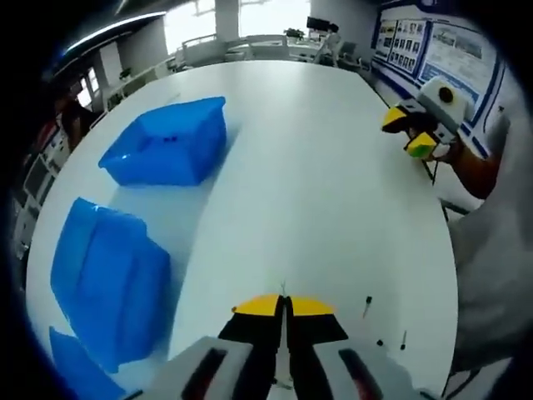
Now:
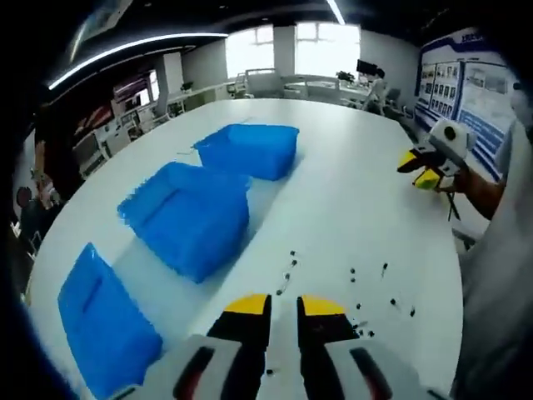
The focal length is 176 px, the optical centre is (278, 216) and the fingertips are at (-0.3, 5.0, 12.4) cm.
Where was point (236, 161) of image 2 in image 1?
[149, 167]
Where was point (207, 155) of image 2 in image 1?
[118, 170]
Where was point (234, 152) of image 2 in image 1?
[147, 156]
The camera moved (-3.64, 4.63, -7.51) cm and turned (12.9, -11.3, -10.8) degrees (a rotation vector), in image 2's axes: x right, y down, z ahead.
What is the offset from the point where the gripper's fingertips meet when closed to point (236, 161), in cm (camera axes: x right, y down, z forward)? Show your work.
Same point in image 1: (149, 167)
Lens distortion: too large to triangulate
Depth ≈ 26.7 cm
Right of the camera ≈ -6.8 cm
Down from the camera ≈ -8.9 cm
From the fingertips = (right, down, depth) - fingertips = (-6.8, -8.9, 26.7) - (-0.3, 5.0, 12.4) = (-6.5, -13.9, 14.3) cm
Between the fingers? no
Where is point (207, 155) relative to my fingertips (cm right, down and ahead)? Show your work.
Same point in image 1: (118, 170)
Lens distortion: too large to triangulate
Depth ≈ 27.8 cm
Right of the camera ≈ -12.5 cm
Down from the camera ≈ -10.8 cm
From the fingertips = (right, down, depth) - fingertips = (-12.5, -10.8, 27.8) - (-0.3, 5.0, 12.4) = (-12.2, -15.8, 15.4) cm
Between the fingers? no
